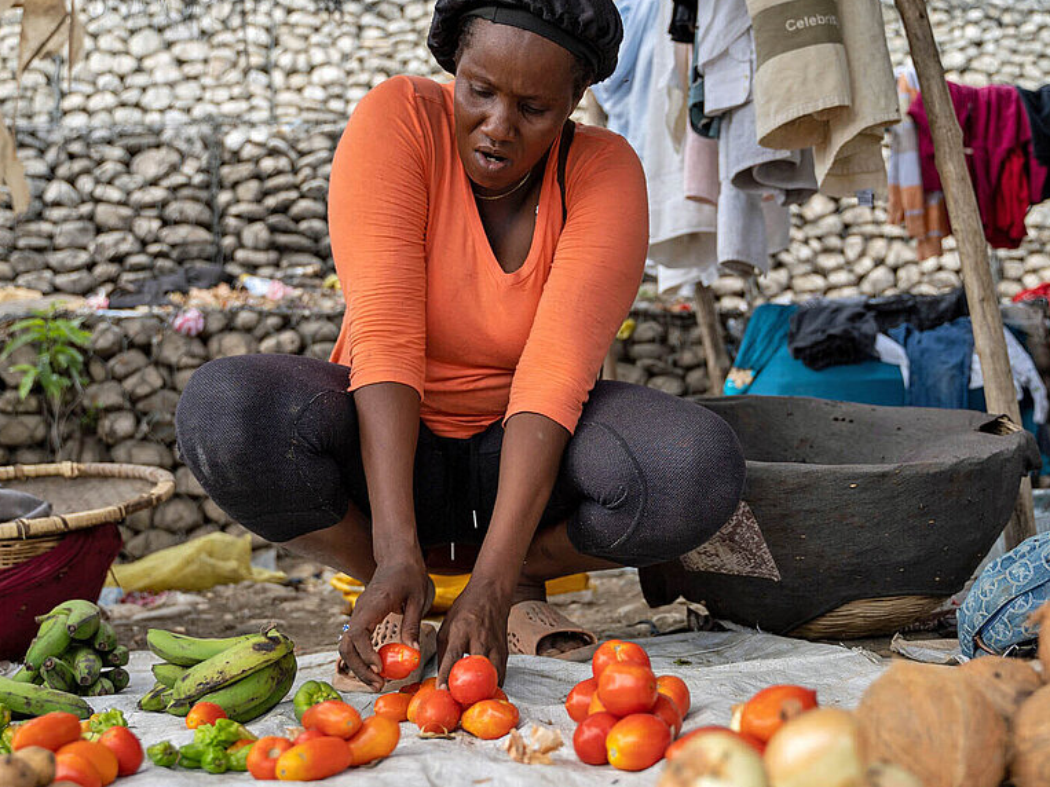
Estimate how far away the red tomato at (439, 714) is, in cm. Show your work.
Edge pixels: (410, 714), (461, 714)
Actual span ≈ 7.7 cm
Span in the image = 461 − 410 = 51 px
Focal length ≈ 1050 px
Distance = focal length × actual span / span in the image = 1050 × 7.7 / 51 = 158.5 cm
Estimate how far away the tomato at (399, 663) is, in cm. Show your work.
Edge pixels: (377, 654), (420, 654)
Actual span ≈ 7.0 cm
Span in the image = 420 − 377 = 43 px
Distance = focal length × actual span / span in the image = 1050 × 7.0 / 43 = 170.9 cm
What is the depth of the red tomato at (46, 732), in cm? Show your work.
Edge pixels: (11, 746), (80, 722)
Actual span ≈ 10.1 cm
Span in the image = √((80 − 11)² + (746 − 722)²) = 73 px
Distance = focal length × actual span / span in the image = 1050 × 10.1 / 73 = 145.3 cm
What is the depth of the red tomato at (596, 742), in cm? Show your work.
Edge pixels: (595, 713), (595, 765)
Actual span ≈ 7.2 cm
Span in the image = 765 − 713 = 52 px
Distance = focal length × actual span / span in the image = 1050 × 7.2 / 52 = 145.4 cm
